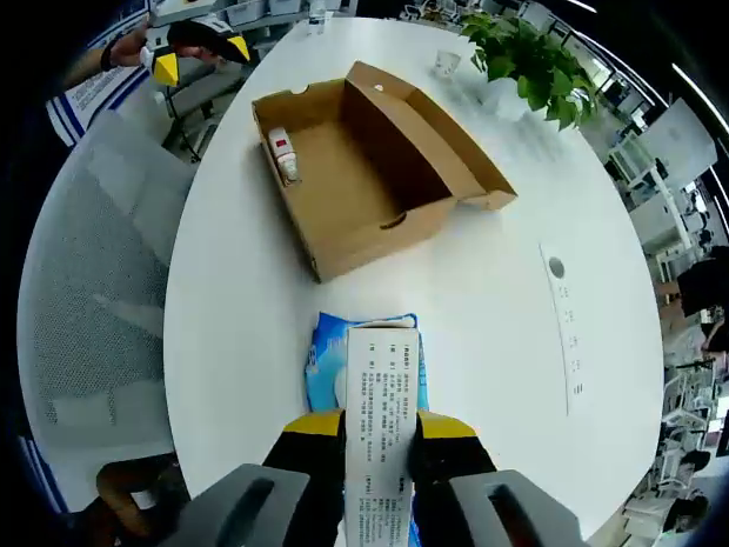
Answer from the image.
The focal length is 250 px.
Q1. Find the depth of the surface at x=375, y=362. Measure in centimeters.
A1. 8.9 centimeters

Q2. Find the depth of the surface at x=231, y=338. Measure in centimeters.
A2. 24.9 centimeters

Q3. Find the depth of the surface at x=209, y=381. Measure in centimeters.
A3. 22.8 centimeters

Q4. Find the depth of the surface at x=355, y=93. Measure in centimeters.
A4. 31.2 centimeters

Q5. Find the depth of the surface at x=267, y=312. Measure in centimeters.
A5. 26.4 centimeters

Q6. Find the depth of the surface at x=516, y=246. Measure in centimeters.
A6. 33.3 centimeters

